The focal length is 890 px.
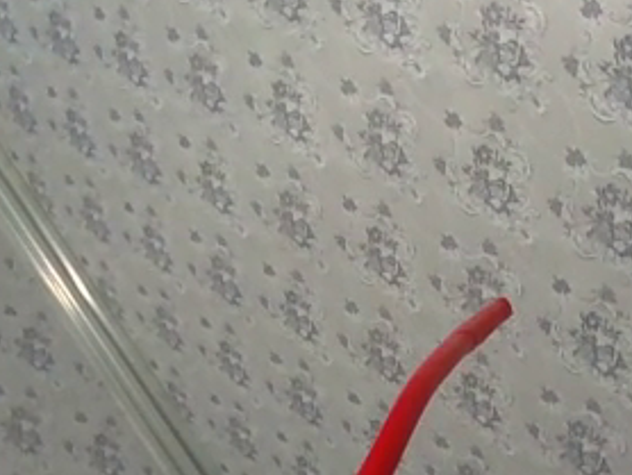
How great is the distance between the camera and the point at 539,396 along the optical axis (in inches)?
24.49

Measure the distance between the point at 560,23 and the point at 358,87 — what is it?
15.6cm

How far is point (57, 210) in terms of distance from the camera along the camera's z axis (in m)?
0.930

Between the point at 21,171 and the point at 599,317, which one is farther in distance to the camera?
the point at 21,171

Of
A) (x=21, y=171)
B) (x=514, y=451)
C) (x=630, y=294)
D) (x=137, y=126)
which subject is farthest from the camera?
(x=21, y=171)

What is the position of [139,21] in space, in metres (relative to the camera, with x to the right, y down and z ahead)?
(-0.143, -0.174, 0.754)

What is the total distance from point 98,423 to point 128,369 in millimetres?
64

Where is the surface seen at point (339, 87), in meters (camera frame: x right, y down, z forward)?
(0.017, -0.104, 0.646)

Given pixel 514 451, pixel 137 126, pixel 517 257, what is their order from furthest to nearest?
1. pixel 137 126
2. pixel 514 451
3. pixel 517 257

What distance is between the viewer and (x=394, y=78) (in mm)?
614

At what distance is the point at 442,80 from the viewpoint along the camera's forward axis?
59.1cm

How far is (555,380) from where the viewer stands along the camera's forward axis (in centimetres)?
60.9

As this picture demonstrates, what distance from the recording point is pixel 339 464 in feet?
2.582

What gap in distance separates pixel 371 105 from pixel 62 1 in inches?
13.07

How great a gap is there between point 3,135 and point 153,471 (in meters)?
0.381

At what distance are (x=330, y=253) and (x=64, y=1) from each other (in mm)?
332

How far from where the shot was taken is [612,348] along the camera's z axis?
572 millimetres

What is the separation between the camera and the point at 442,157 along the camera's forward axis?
610 mm

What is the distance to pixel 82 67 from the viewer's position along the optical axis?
81.9cm

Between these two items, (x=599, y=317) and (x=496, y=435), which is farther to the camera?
(x=496, y=435)

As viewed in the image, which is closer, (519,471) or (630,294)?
(630,294)

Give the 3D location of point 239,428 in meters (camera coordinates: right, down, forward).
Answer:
(-0.075, 0.189, 0.863)

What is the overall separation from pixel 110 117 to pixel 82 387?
28.1cm
